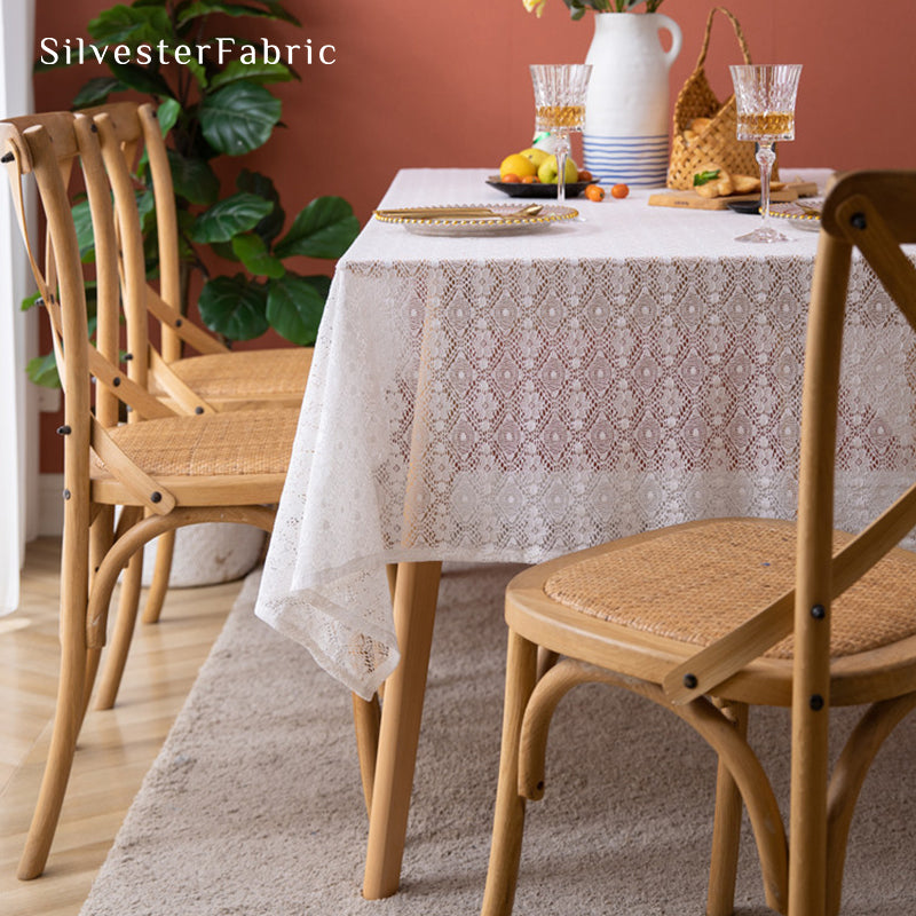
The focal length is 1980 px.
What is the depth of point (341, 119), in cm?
384.7
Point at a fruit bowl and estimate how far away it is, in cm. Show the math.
Location: (537, 188)
Edge pixels: (487, 182), (597, 183)
Size in the image = √((597 - 487)² + (183 - 182)²) = 110 px
Actual size ≈ 16.3 cm
Depth = focal length · actual size / size in the image = 1980 · 16.3 / 110 = 293.4 cm
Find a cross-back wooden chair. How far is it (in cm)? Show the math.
Location: (179, 331)
Edge pixels: (115, 697), (151, 107)
Size in the image = √((151 - 115)² + (697 - 107)²) = 591 px
Actual size ≈ 92.9 cm
Depth = focal length · actual size / size in the image = 1980 · 92.9 / 591 = 311.2 cm
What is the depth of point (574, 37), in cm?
379.5
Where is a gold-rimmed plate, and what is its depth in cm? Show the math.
Location: (476, 220)
Edge pixels: (376, 218), (577, 215)
Size in the image = √((577 - 376)² + (218 - 215)²) = 201 px
Actual size ≈ 25.1 cm
Depth = focal length · actual size / size in the image = 1980 · 25.1 / 201 = 247.3 cm
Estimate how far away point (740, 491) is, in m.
2.317
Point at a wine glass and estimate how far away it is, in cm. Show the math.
Location: (766, 124)
Edge pixels: (764, 241), (766, 64)
Size in the image = √((766 - 764)² + (241 - 64)²) = 177 px
Actual size ≈ 22.0 cm
Depth = focal length · actual size / size in the image = 1980 · 22.0 / 177 = 246.1 cm
